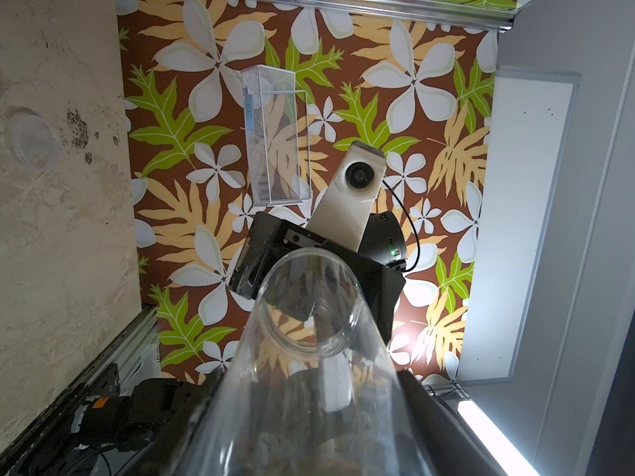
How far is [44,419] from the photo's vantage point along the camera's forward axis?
359mm

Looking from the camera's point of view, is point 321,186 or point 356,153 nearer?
point 356,153

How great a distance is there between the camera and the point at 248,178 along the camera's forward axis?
2.266 ft

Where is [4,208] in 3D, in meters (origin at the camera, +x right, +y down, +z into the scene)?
(-0.368, -0.033, 0.302)

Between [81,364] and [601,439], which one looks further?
[601,439]

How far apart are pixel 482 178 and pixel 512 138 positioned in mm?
147

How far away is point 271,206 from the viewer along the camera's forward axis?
0.708 m

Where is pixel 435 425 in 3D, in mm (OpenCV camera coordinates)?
(30, 45, 69)

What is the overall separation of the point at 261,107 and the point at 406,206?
0.457m

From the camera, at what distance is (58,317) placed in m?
0.385

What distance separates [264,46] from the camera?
64.3cm

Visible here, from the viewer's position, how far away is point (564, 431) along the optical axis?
1631mm

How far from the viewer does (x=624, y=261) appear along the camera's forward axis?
134.2 centimetres

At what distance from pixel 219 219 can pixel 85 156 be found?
0.305 metres

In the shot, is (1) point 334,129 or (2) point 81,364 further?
(1) point 334,129

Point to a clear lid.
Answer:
[32, 140]

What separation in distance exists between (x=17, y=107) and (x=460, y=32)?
3.042ft

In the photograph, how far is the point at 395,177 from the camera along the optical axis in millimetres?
748
